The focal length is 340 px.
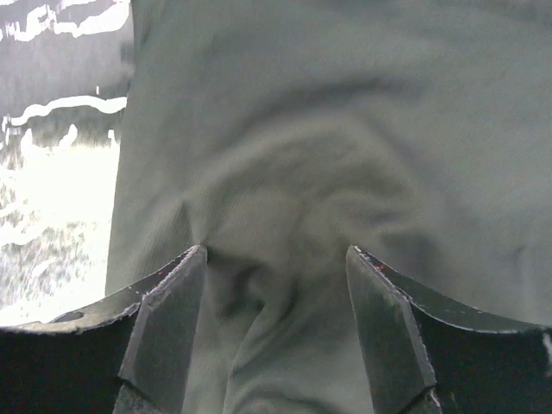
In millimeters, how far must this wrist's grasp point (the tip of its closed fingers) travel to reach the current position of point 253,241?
19

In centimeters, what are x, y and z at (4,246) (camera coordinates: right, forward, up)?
(-14.2, 17.3, -1.8)

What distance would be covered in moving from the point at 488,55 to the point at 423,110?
44mm

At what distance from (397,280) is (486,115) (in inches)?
4.74

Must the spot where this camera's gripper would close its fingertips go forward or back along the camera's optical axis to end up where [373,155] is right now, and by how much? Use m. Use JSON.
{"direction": "forward", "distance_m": 0.019}

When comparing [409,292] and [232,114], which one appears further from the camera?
[232,114]

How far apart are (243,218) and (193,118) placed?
58 millimetres

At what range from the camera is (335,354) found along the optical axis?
0.16 meters

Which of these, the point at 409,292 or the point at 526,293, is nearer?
the point at 409,292

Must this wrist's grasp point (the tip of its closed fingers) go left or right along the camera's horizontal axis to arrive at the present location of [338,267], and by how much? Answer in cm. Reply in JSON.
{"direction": "right", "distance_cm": 3.1}

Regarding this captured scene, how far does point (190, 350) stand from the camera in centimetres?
12.4

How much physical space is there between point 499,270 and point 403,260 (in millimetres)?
49

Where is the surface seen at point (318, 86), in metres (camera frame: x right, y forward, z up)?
(0.020, 0.171, 0.063)

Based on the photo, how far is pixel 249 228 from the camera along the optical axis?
165 mm

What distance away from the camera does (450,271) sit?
6.56 inches

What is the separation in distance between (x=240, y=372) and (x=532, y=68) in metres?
0.21

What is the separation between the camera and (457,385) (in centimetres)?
6.1

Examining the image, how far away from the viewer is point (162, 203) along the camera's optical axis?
169mm

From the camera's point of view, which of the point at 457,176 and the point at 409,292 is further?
the point at 457,176

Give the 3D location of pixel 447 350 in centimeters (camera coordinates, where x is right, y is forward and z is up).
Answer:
(3.2, 6.3, -2.6)

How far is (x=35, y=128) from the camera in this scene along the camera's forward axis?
173 millimetres

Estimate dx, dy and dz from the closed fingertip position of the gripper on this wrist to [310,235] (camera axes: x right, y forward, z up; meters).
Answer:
(0.017, 0.017, 0.007)

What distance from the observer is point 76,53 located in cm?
17.3

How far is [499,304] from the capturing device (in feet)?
0.55

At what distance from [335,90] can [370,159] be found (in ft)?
0.13
